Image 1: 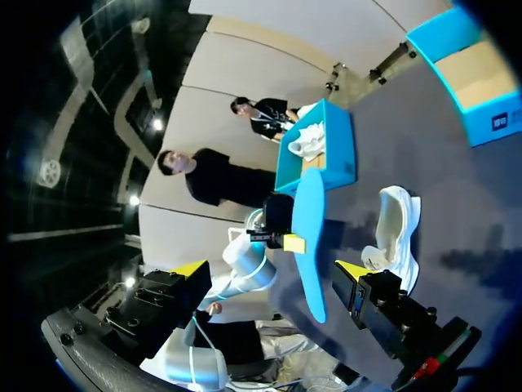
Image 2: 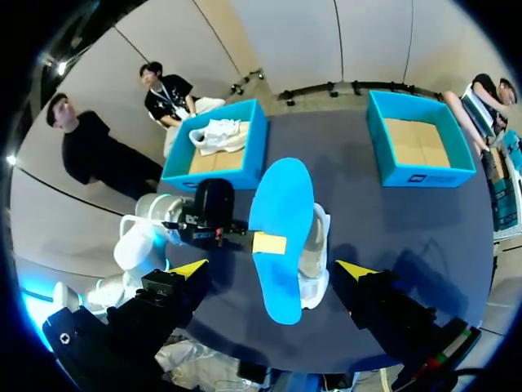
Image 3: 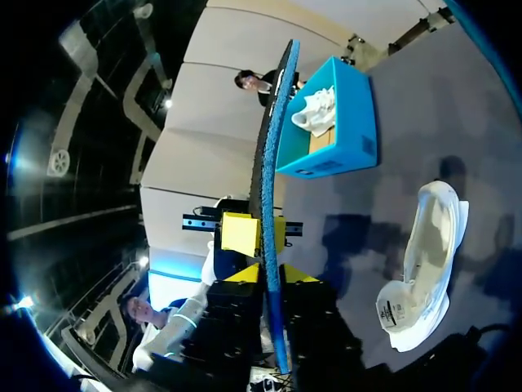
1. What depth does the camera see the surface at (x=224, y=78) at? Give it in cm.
148.2 centimeters
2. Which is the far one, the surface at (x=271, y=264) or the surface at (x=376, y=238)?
the surface at (x=376, y=238)
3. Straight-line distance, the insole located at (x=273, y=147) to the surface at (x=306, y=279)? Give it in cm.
7.3 centimeters
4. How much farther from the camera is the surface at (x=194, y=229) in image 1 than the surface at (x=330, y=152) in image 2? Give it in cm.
102.7 centimeters
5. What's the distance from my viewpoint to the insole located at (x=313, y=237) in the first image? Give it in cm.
23.0 centimeters
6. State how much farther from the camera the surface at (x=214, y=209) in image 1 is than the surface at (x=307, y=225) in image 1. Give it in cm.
138.6 centimeters
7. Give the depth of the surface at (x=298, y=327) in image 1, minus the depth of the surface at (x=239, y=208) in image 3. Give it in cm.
43.8 centimeters
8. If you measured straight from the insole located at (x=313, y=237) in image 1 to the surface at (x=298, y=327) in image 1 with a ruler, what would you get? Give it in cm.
66.6 centimeters
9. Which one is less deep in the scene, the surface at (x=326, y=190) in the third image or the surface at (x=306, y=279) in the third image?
the surface at (x=306, y=279) in the third image
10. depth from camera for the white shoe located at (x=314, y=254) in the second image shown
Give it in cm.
38.1 centimeters
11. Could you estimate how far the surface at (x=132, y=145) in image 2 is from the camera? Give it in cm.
125.3 centimeters
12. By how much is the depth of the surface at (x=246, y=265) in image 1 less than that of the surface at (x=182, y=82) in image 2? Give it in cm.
72.1 centimeters
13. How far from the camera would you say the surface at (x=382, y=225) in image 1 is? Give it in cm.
34.0 centimeters
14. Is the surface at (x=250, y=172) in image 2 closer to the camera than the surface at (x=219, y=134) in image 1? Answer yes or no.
yes
